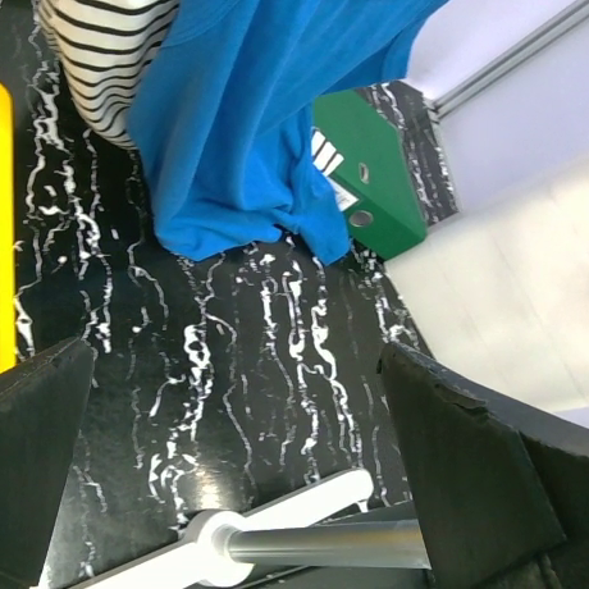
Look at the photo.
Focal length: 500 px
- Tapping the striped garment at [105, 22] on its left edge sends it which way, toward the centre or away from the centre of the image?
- Toward the centre
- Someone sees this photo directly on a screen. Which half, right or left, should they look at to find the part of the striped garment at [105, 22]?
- Left
